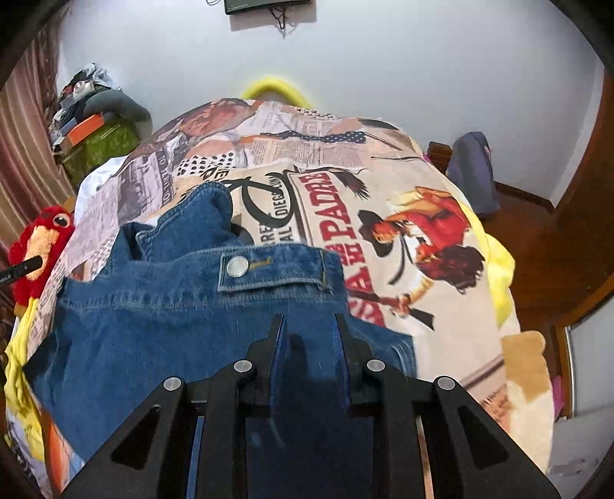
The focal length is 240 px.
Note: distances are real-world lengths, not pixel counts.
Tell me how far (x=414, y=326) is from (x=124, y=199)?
1.756 ft

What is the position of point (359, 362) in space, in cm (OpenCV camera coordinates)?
(1.9, 3.8, 8.0)

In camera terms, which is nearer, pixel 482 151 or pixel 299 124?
pixel 299 124

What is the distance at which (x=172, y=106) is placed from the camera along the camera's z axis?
104.3 centimetres

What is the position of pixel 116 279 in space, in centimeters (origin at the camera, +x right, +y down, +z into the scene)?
(-19.0, 2.0, 17.5)

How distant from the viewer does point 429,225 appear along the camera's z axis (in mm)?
260

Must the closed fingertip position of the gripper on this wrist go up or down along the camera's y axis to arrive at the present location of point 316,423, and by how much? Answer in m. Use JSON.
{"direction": "down", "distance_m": 0.066}

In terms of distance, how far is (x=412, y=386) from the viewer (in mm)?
68

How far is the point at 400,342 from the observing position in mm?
164

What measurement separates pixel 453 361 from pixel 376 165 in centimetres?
29.5

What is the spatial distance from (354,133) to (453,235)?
0.29 metres

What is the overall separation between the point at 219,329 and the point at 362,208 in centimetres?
19.8

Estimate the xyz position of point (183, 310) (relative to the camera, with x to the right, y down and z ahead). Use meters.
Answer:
(-0.097, 0.040, 0.161)

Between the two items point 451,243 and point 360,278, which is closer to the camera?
point 360,278

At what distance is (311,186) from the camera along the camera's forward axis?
270mm

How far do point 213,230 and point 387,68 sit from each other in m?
1.19

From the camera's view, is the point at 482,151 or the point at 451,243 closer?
the point at 451,243

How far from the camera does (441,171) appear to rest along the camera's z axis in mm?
590

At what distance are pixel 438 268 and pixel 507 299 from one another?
11.8cm

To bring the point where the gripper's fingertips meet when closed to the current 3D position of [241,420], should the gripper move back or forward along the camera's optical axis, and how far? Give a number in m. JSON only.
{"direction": "back", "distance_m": 0.074}

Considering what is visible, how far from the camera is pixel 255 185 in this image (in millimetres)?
268

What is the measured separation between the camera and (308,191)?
261 mm

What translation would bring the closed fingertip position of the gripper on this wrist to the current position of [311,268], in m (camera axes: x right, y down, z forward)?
(0.000, -0.030, 0.044)

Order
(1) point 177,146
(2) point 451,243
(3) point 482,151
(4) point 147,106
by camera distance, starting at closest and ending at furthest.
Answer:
(2) point 451,243, (1) point 177,146, (3) point 482,151, (4) point 147,106

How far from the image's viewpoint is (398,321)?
19.9 cm

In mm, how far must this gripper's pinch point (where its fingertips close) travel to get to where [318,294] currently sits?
41

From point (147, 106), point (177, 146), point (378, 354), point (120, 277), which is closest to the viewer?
point (378, 354)
